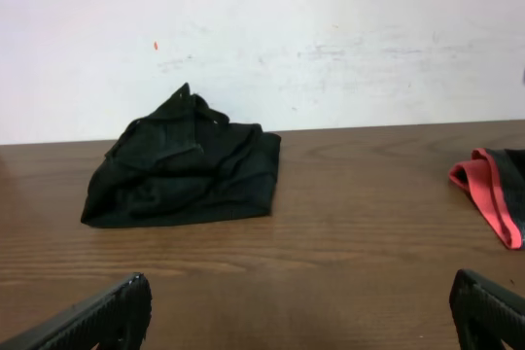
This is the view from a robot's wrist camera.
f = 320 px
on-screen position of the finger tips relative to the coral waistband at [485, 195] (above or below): Below.
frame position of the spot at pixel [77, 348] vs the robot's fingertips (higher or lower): Lower.
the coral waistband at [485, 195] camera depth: 0.392 metres.
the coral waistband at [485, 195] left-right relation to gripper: Right.
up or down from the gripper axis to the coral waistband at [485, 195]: Down.
